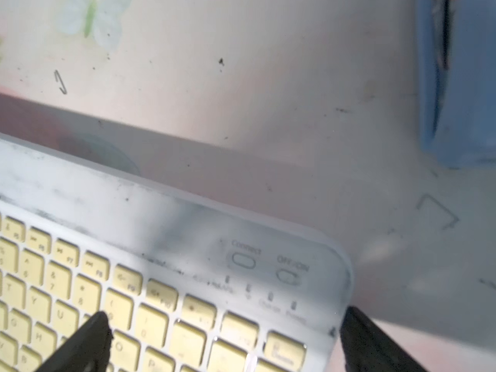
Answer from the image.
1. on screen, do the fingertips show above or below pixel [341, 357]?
In the photo, the fingertips are above pixel [341, 357].
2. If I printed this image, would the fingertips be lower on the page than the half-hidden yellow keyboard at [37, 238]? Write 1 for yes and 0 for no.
1.
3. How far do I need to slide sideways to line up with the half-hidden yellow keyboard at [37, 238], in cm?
Maybe 8.8 cm left.
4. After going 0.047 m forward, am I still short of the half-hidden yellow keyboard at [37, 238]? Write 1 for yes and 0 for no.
0
